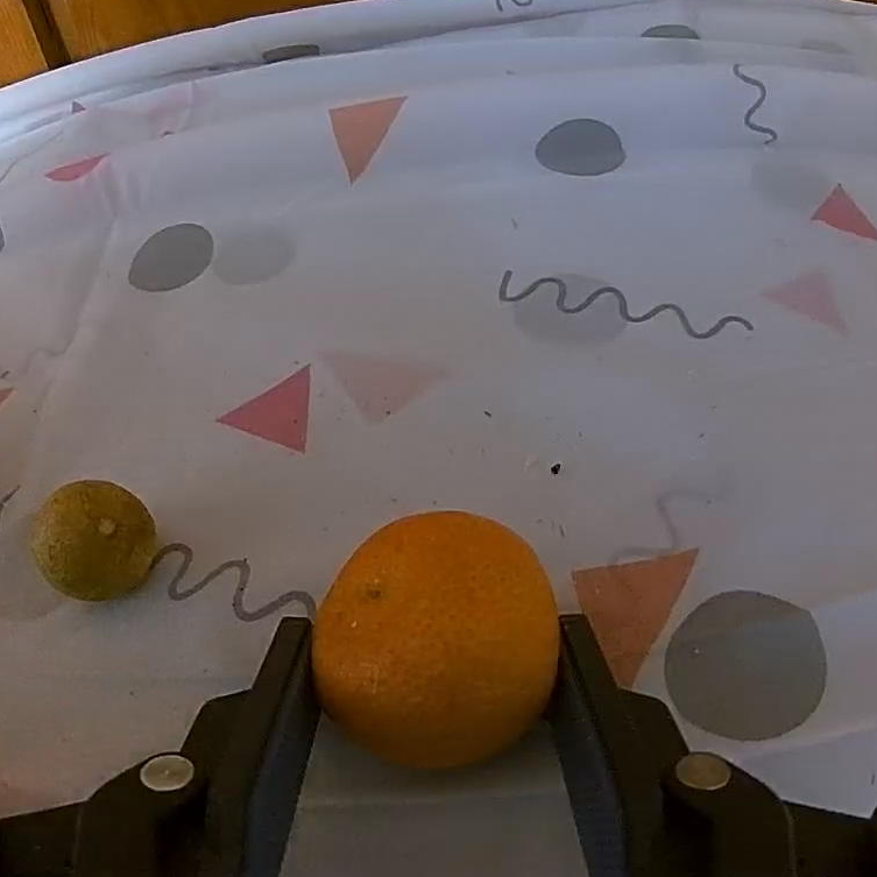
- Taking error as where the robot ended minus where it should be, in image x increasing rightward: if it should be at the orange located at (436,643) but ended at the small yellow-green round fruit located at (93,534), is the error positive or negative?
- Negative.
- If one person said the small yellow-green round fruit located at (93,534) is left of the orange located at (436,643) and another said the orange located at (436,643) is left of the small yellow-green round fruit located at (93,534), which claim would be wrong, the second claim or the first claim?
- The second claim.
